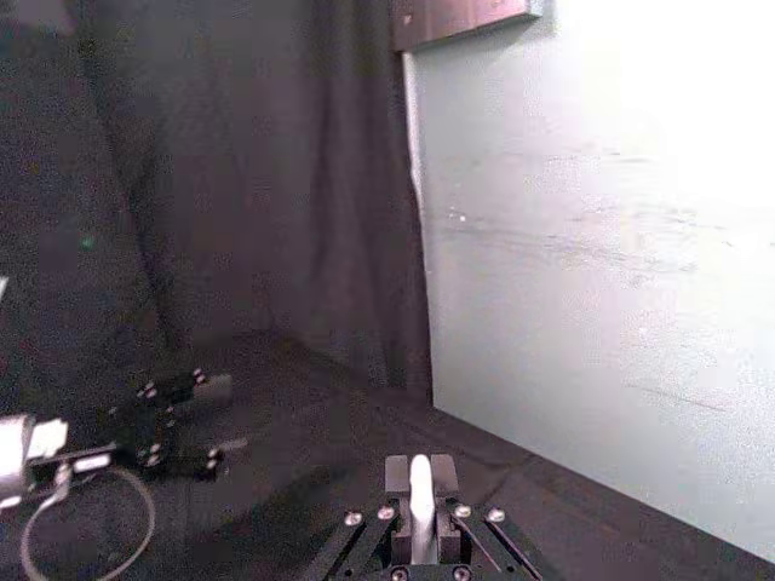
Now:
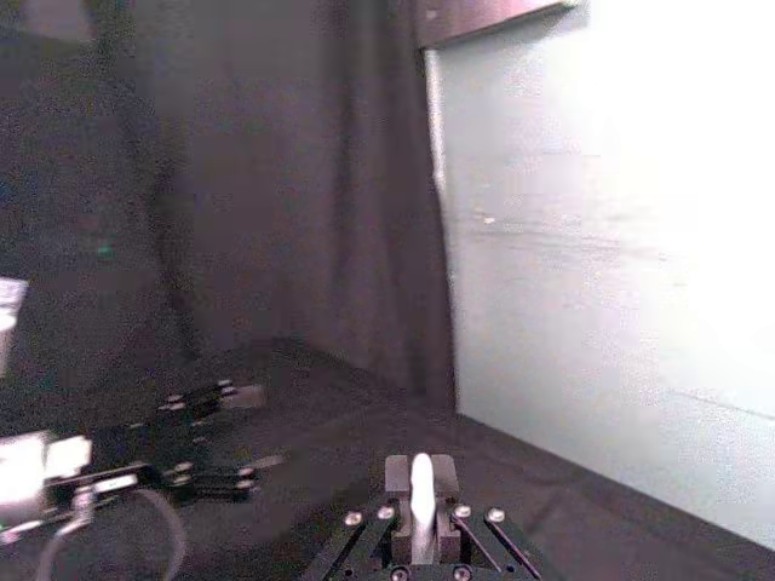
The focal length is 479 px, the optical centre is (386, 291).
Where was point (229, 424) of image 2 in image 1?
[200, 409]
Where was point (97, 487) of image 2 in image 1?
[75, 466]
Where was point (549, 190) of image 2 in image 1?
[517, 191]
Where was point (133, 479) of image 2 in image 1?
[108, 460]
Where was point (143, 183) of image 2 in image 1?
[125, 179]
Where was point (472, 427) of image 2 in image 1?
[433, 416]
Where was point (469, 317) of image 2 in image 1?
[443, 312]
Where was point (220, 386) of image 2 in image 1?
[194, 375]
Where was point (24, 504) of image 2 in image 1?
[1, 478]
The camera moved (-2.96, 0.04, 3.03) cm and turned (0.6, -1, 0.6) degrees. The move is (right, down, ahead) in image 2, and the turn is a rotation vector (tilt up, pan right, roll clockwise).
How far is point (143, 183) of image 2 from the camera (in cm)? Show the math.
Same point in image 1: (125, 179)
Lens distortion: small
With the camera's turn undone = (125, 179) rotated by (-0.6, 1, -0.6) degrees = (135, 188)
Shift in x = 135 - 143 = -8 px, too small to triangulate
Depth ≈ 71.5 cm
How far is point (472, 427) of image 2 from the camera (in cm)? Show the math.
Same point in image 1: (433, 416)
Lens distortion: small
With the camera's turn undone = (433, 416) rotated by (-0.6, 1, -0.6) degrees = (443, 421)
Shift in x = 443 - 472 = -29 px
Pixels from centre = 443 - 386 = 57 px
Depth = (focal length × move right - pixels from centre × move ahead) / shift = (479 × (-2.96) - 57 × 3.03) / (-29) = (-1417.84 - 172.71) / (-29) = -1590.55 / (-29) = 54.8 cm
